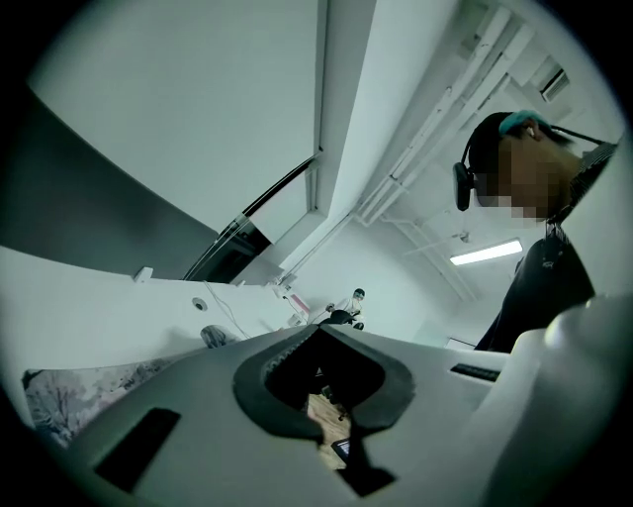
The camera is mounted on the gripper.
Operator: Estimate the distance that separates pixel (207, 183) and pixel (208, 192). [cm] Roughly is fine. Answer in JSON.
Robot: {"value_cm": 4}
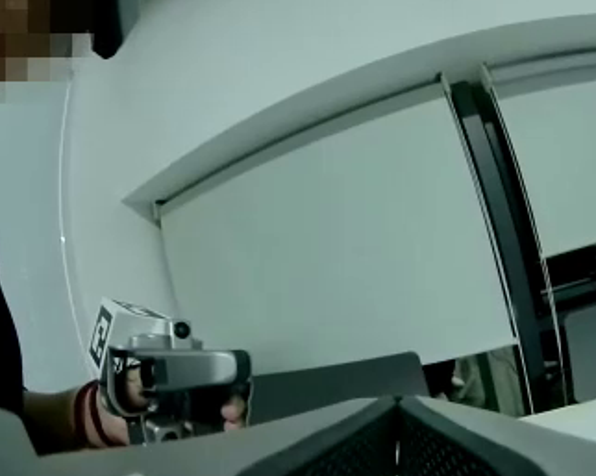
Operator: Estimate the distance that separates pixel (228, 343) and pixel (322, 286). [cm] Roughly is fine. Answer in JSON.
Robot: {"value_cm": 49}
